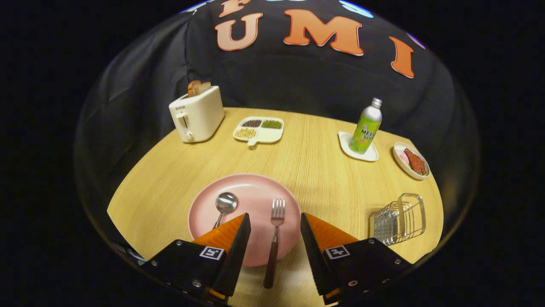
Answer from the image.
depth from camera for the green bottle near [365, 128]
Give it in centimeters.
32.9 cm
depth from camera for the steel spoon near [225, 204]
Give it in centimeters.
25.0 cm
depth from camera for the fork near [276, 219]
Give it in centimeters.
23.7 cm
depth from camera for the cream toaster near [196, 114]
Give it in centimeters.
35.3 cm
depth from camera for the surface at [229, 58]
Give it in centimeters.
53.3 cm
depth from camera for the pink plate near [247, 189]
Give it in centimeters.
28.8 cm
